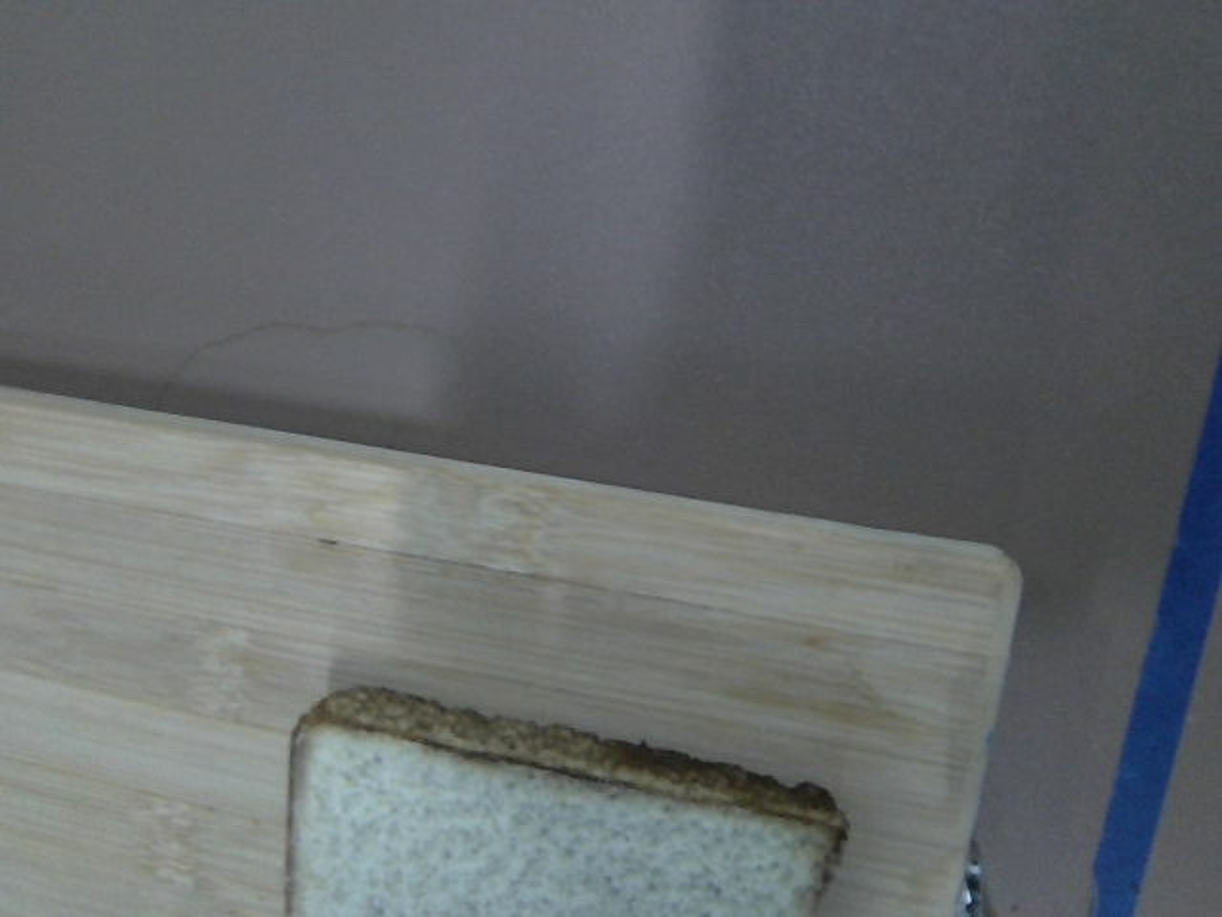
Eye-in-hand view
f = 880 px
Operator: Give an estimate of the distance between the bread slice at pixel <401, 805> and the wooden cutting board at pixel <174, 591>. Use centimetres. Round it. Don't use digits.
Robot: seven centimetres
